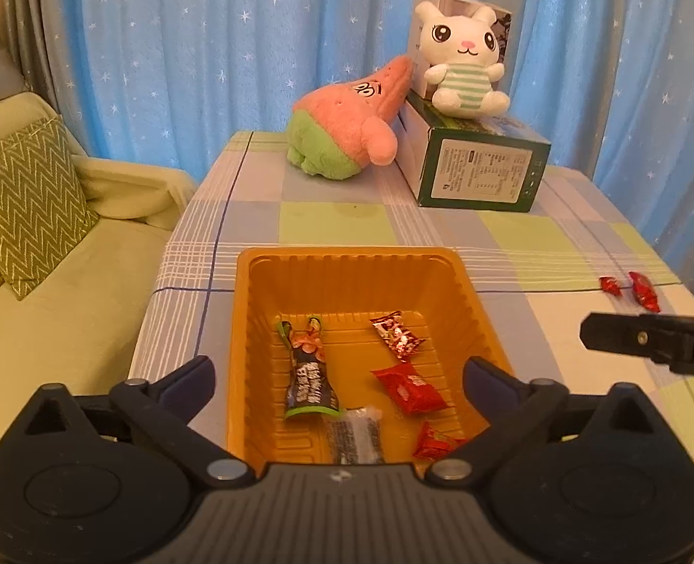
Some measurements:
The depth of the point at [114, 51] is 82.6 centimeters.
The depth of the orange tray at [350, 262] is 36.5 centimeters.
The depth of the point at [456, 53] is 45.0 centimeters.
